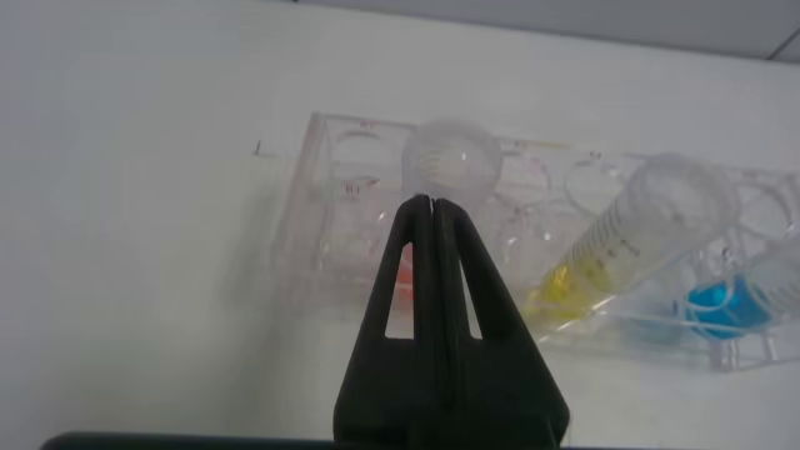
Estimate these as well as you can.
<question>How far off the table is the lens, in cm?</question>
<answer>22.3 cm</answer>
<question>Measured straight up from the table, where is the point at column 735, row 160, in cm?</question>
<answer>0.0 cm</answer>
